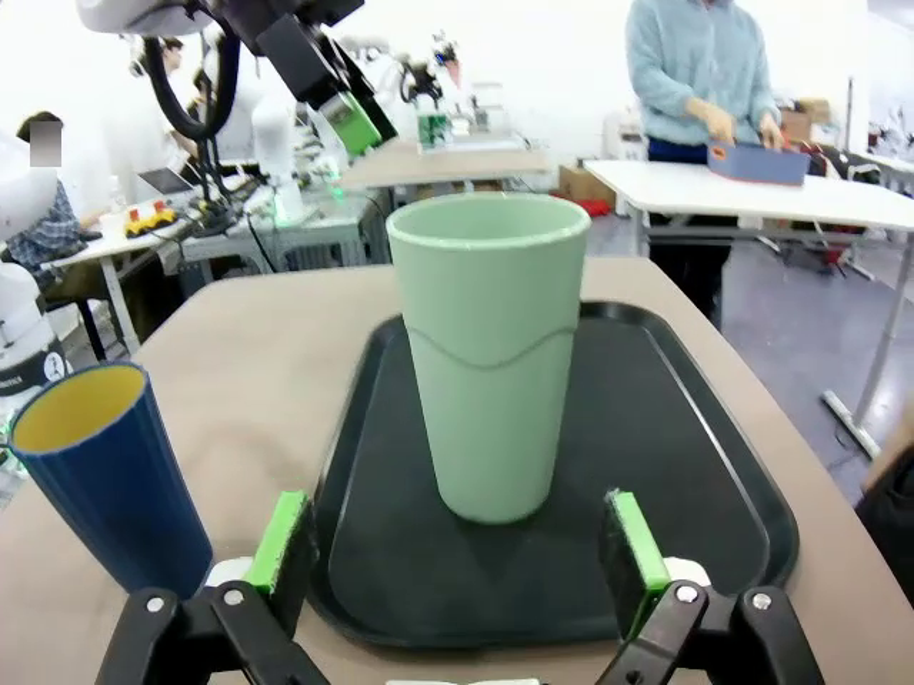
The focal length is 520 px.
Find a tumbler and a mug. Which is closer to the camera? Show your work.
Tumbler: pixel (489, 344), depth: about 20.7 cm
Mug: pixel (102, 473), depth: about 17.4 cm
Depths: 17.4 < 20.7
Closer: mug
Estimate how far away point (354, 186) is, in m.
1.442
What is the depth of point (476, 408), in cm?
22.8
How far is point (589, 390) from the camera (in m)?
0.380
